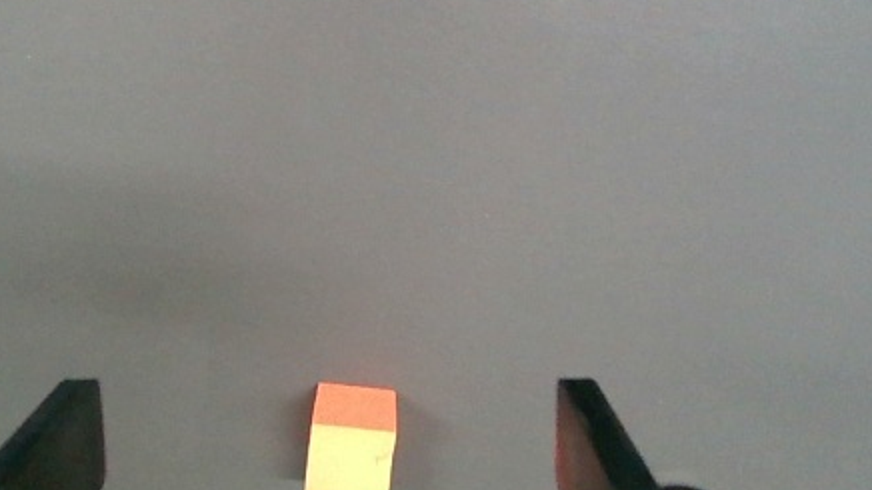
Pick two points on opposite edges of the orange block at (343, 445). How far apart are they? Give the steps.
Real size ≈ 5.8 cm
Edges: (311, 442), (393, 451)
Apparent size = √((393 − 311)² + (451 − 442)²) = 82 px
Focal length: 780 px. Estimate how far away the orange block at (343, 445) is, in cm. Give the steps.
Distance from the camera = focal length × real size ÷ apparent size = 780 × 5.8 ÷ 82 = 55.2 cm
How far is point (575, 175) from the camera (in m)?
0.57
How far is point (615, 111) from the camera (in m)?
0.56
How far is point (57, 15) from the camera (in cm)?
55.8
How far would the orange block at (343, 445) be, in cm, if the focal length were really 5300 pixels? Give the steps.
Distance from the camera = focal length × real size ÷ apparent size = 5300 × 5.8 ÷ 82 = 374.9 cm
